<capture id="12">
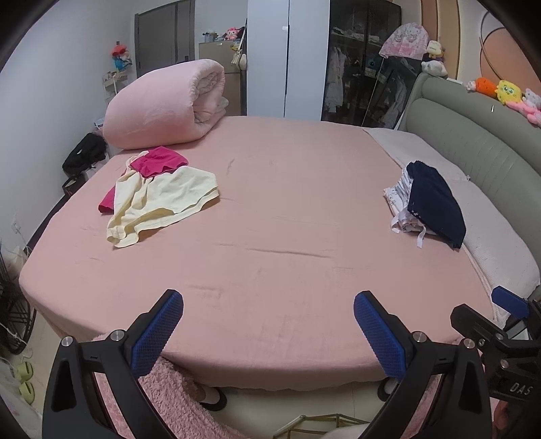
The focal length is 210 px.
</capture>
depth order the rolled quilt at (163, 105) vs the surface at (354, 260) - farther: the rolled quilt at (163, 105)
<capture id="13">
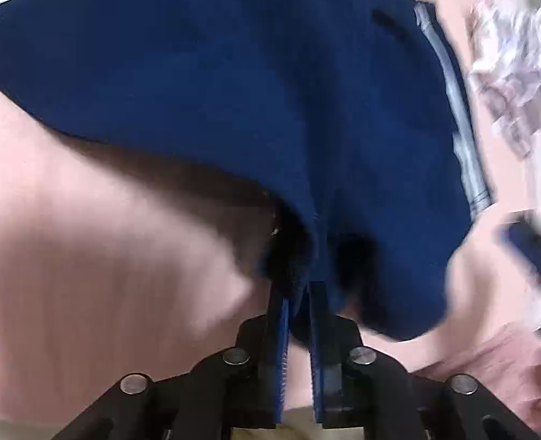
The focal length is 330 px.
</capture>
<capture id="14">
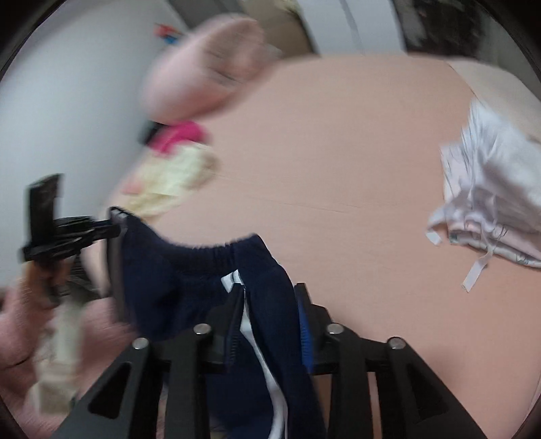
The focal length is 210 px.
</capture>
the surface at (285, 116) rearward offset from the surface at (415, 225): 27.4cm
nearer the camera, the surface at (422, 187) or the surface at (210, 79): the surface at (422, 187)
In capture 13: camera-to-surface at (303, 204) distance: 11.4cm
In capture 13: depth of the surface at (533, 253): 14.1cm
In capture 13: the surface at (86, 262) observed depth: 9.4cm
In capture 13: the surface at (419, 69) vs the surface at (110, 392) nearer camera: the surface at (110, 392)
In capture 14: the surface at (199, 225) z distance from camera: 44.1cm
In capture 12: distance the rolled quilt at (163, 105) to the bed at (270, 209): 69.4cm
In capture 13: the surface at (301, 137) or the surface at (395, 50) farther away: the surface at (395, 50)
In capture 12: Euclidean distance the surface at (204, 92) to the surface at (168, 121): 36.5cm
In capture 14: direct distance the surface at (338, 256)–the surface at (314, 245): 4.1cm
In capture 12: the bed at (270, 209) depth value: 55.8cm
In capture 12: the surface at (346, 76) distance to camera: 161.0cm
